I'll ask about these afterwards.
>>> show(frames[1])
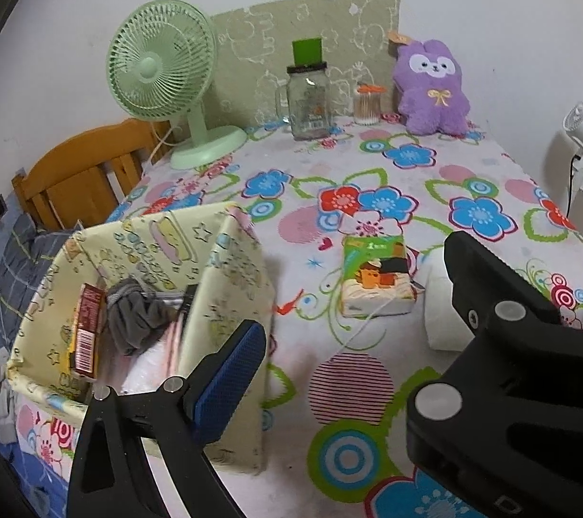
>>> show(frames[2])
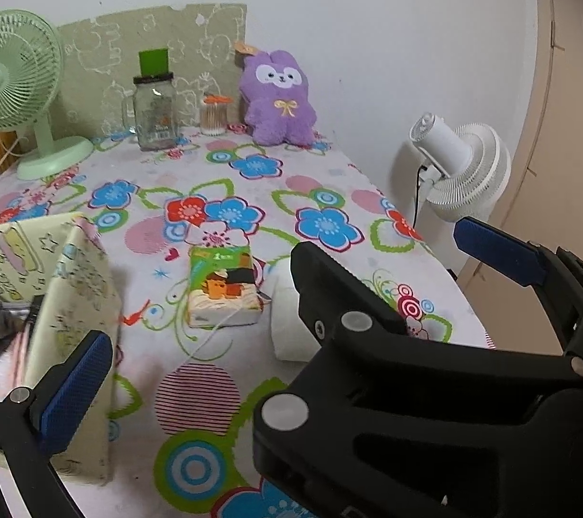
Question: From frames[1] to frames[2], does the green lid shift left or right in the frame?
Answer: left

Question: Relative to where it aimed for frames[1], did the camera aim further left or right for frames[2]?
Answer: right

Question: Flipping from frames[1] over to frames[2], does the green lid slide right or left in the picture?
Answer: left

